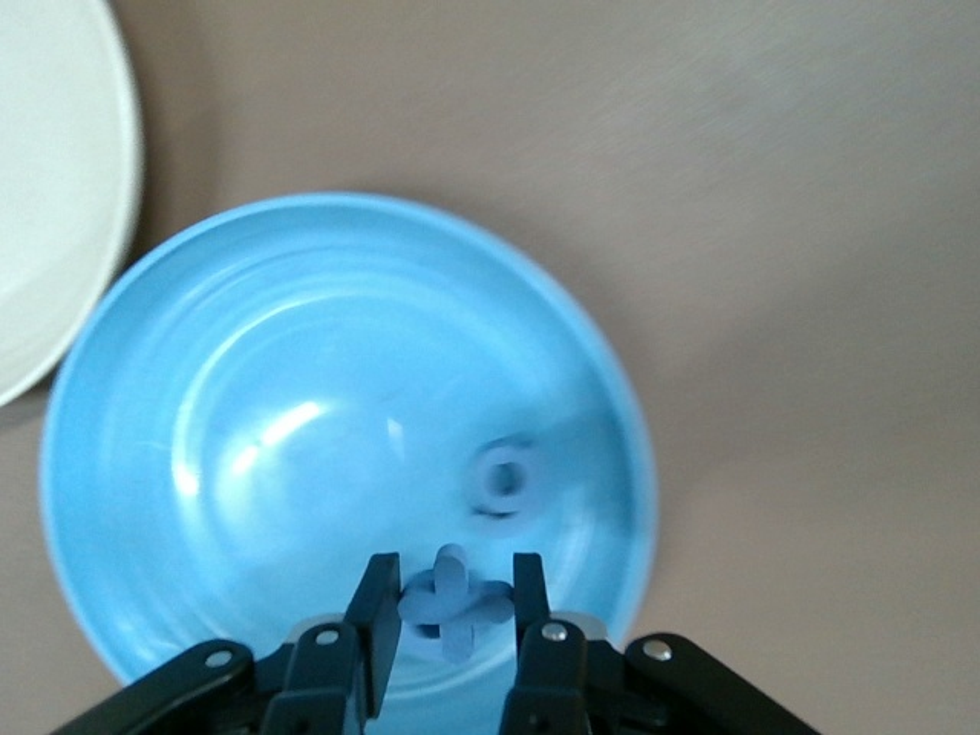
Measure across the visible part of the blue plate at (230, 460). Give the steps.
True size ≈ 19.5 cm
Edge pixels: (40, 451), (639, 409)
Size in pixels = sqrt((639 - 40)^2 + (451 - 409)^2) = 600 px
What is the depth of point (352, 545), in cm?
21.7
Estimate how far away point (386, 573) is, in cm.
14.5
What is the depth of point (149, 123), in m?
0.205
